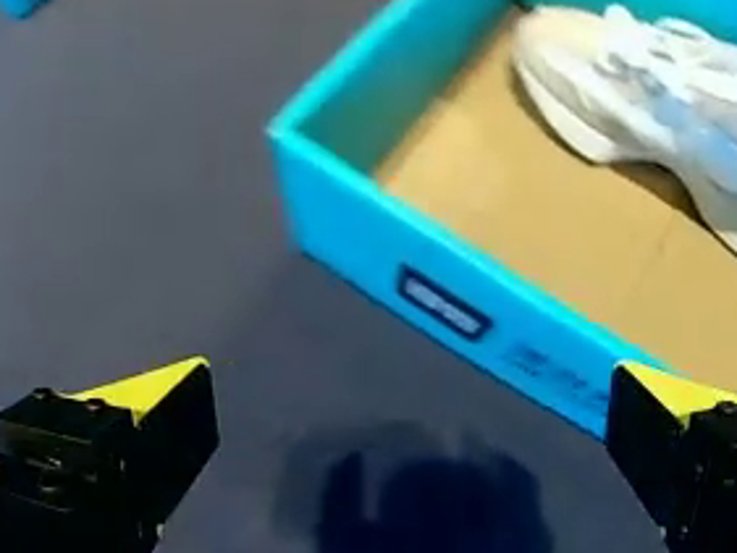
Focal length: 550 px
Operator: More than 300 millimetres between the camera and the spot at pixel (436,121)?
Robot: yep
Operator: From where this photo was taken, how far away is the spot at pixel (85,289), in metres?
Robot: approximately 0.364 metres
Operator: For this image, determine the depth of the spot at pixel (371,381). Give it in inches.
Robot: approximately 13.7 inches
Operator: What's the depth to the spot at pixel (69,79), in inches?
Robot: approximately 16.7 inches
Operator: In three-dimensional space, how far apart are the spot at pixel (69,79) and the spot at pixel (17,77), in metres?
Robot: approximately 0.068 metres
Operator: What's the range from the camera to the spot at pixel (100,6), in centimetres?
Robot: approximately 45.4 centimetres
